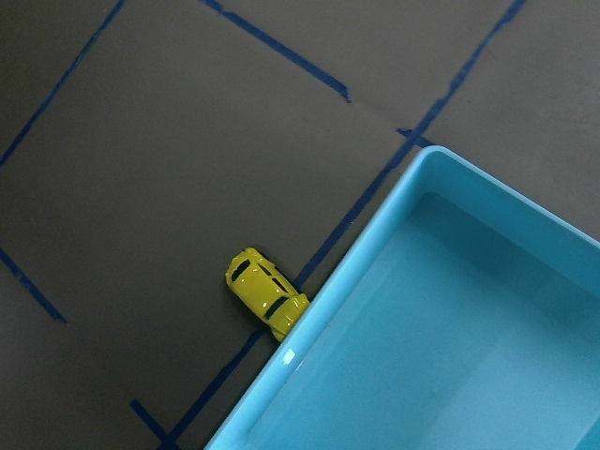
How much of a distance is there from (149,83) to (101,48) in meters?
0.09

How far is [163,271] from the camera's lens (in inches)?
18.45

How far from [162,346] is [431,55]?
40.6 cm

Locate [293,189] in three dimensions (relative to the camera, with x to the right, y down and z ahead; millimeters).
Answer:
(-8, -35, 447)

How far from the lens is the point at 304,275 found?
1.417ft

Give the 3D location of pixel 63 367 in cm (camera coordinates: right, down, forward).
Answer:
(-26.4, 16.1, 48.1)

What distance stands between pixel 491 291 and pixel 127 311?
37.0cm

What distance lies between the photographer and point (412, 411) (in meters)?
0.39

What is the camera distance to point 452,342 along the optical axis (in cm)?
39.0

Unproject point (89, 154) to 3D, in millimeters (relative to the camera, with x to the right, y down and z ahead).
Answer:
(-250, -82, 513)

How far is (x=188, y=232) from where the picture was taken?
46.8 centimetres

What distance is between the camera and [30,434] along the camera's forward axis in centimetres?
47.8

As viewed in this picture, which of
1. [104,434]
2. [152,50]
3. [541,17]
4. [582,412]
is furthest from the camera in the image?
[152,50]

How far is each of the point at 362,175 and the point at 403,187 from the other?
116 millimetres

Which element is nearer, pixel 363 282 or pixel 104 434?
pixel 363 282

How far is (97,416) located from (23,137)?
349 millimetres

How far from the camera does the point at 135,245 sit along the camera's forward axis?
0.48 metres

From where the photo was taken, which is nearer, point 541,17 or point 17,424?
point 541,17

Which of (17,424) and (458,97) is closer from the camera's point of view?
(458,97)

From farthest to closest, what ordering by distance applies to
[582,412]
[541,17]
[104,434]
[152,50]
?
[152,50]
[104,434]
[541,17]
[582,412]

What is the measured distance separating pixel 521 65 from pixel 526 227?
0.17 m

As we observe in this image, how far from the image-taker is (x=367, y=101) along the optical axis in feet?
1.45

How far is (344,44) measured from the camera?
455 mm
